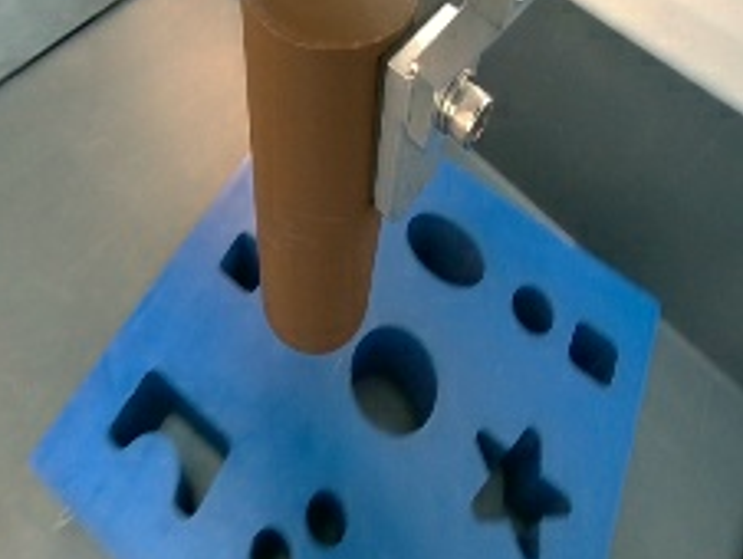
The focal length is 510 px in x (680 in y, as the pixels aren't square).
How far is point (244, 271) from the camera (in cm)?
30.0
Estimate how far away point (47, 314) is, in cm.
31.1
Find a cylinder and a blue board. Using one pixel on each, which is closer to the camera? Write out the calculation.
Cylinder: at (323, 1), depth ≈ 11.1 cm
Blue board: at (455, 471), depth ≈ 23.4 cm
Depths: 11.1 < 23.4
Closer to the camera: cylinder
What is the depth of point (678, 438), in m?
0.298
